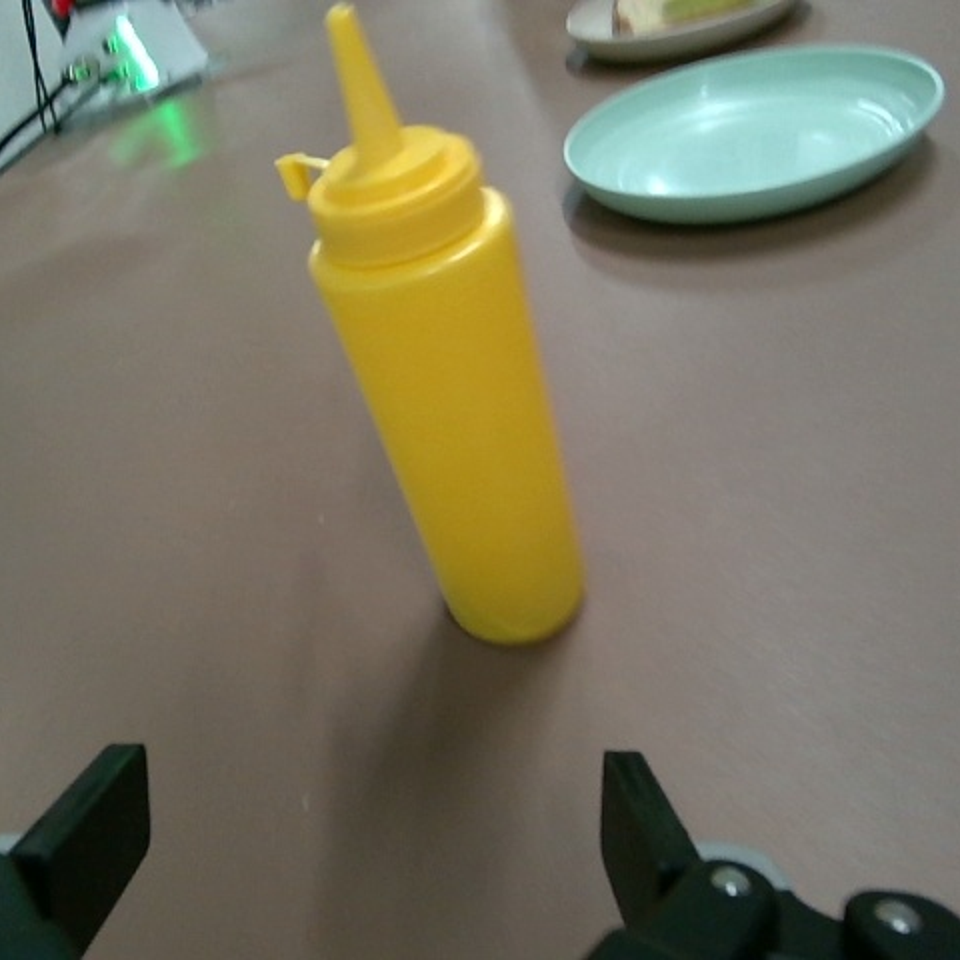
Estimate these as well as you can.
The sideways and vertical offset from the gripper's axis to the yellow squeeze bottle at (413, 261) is 0.3 in right and 4.1 in up.
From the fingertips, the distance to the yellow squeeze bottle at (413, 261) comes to 4.2 in.
